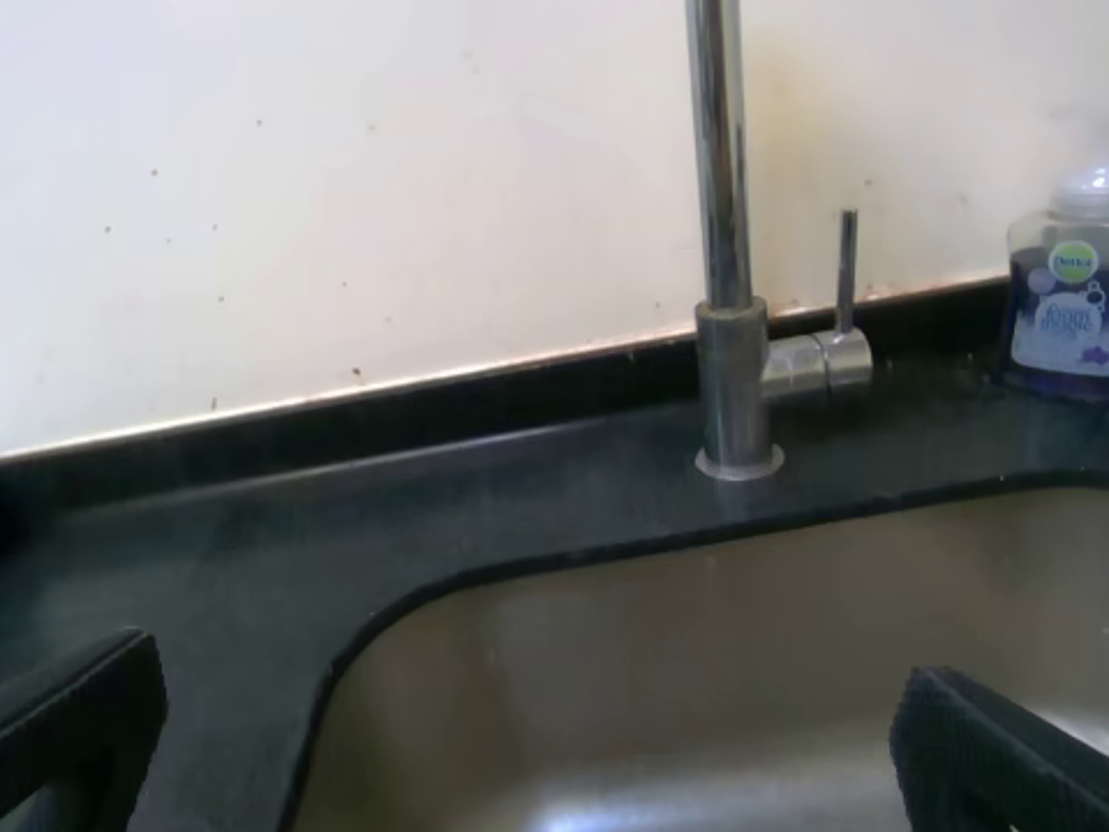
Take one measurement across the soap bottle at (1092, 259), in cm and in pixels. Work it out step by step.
Physical size ~ 12.7 cm
Edge pixels: (1070, 395), (1108, 165)
Size in the image = sqrt((1108 - 1070)**2 + (395 - 165)**2) = 233 px
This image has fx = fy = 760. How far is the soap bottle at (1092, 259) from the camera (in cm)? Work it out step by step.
Depth = focal length * physical size / size in the image = 760 * 12.7 / 233 = 41.4 cm
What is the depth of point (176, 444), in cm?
51.1
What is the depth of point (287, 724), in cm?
31.6
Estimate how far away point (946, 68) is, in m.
0.456
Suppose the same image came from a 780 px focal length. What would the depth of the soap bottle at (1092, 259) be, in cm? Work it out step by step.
Depth = focal length * physical size / size in the image = 780 * 12.7 / 233 = 42.5 cm
